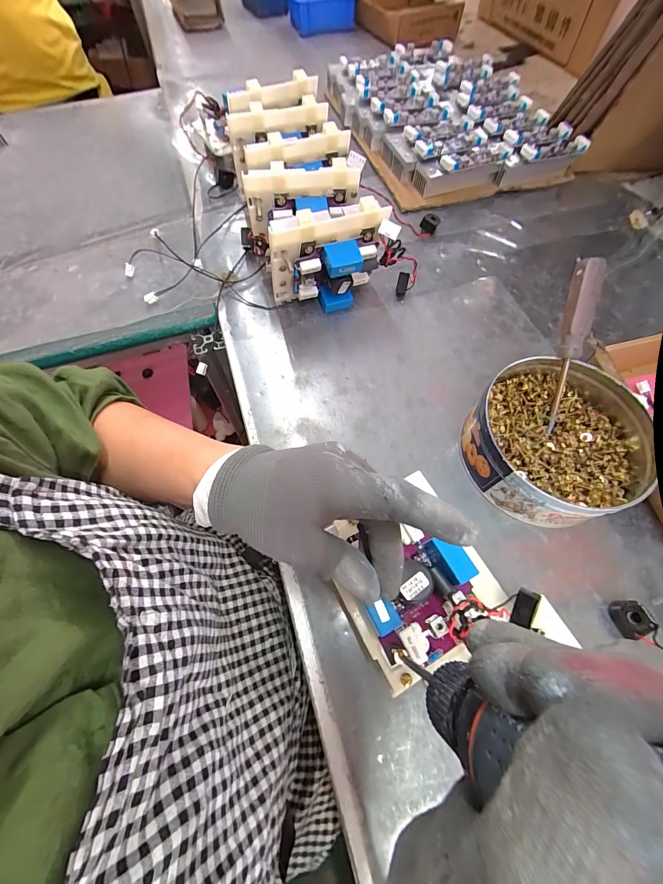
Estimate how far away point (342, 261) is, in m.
0.359
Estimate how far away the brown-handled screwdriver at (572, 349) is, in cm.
31.7
